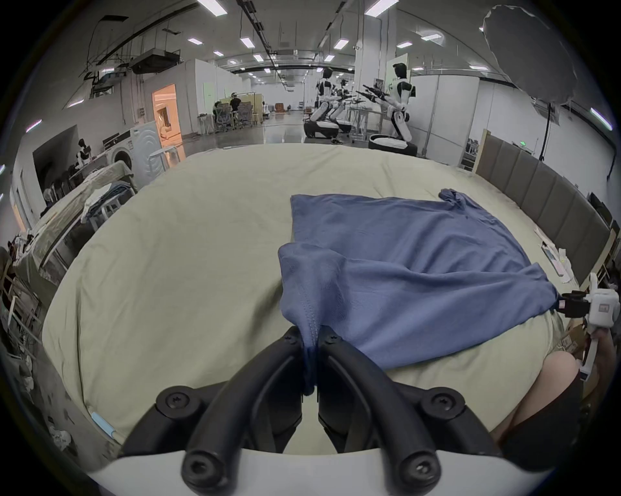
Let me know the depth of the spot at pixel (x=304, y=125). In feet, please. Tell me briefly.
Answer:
Looks like 10.8 ft.
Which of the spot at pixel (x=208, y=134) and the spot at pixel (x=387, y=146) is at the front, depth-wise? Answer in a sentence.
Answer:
That would be the spot at pixel (x=387, y=146).
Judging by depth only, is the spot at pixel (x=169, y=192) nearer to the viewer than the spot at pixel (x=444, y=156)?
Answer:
yes
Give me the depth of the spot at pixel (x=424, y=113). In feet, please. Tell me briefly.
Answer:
Depth: 8.2 ft.
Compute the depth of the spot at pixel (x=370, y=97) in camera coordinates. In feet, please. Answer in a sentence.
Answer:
I'd say 6.7 ft.
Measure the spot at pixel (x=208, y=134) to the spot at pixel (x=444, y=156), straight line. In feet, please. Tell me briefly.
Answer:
approx 23.1 ft
